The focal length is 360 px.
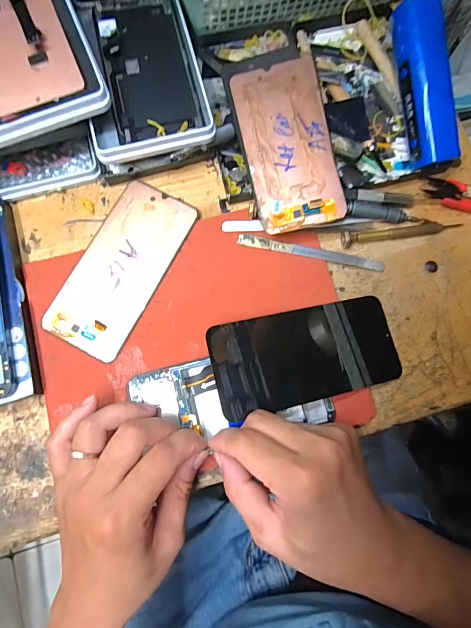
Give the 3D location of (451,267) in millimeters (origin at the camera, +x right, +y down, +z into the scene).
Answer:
(188, -40, 311)

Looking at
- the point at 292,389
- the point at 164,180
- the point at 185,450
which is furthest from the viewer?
the point at 292,389

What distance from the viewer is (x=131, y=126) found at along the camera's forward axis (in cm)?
29.6

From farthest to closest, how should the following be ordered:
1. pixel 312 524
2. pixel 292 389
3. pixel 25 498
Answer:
pixel 292 389, pixel 25 498, pixel 312 524

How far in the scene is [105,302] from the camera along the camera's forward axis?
0.984 ft

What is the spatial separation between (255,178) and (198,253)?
0.260 ft

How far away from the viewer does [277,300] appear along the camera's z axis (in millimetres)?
299

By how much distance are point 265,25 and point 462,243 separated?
0.899ft

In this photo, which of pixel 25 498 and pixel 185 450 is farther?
pixel 25 498

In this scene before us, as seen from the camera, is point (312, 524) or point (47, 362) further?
point (47, 362)

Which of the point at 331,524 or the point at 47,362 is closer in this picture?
the point at 331,524

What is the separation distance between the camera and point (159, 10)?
0.32 metres

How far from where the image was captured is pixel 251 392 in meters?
0.97

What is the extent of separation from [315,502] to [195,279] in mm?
189

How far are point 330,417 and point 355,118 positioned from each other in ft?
0.86

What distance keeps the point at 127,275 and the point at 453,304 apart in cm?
28.0

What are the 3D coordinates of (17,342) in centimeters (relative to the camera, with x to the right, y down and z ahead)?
(-18.1, 2.4, 29.6)

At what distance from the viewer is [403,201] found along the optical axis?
31.0 cm

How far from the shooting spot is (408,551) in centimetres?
22.7

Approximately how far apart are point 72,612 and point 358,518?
18.8 centimetres

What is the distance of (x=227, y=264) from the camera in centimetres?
30.7

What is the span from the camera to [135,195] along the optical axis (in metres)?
0.32

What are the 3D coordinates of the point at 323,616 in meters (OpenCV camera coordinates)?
(0.073, 0.252, 0.297)
